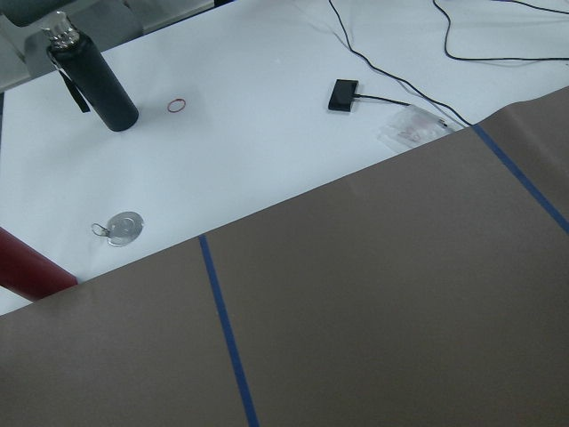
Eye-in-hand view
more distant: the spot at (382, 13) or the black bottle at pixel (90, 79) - The spot at (382, 13)
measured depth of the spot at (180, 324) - 488 mm
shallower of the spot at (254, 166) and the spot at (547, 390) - The spot at (547, 390)
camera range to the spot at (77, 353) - 492 mm
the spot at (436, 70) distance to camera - 772 mm
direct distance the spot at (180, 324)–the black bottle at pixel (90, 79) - 506 mm
